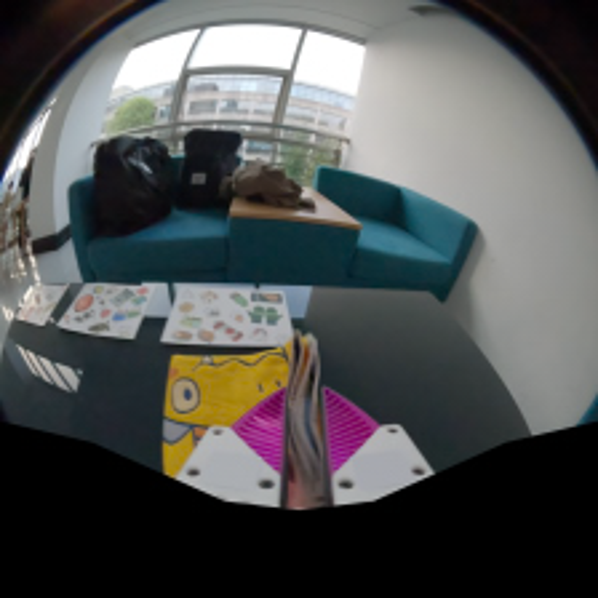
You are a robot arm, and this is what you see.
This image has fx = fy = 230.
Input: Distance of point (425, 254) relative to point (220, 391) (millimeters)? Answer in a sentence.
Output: Point (220, 391) and point (425, 254) are 1068 mm apart.
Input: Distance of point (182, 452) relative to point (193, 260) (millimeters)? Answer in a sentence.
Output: Point (193, 260) and point (182, 452) are 656 mm apart.
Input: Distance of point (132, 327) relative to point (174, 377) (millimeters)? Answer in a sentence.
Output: Point (174, 377) and point (132, 327) are 161 mm apart.
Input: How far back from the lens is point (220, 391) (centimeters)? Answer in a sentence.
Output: The camera sees point (220, 391) at a depth of 23.2 cm.
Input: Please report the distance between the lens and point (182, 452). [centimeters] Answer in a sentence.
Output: Measured from the camera, point (182, 452) is 17.2 cm away.
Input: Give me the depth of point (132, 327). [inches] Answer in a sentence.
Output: The distance from the camera to point (132, 327) is 12.2 in.
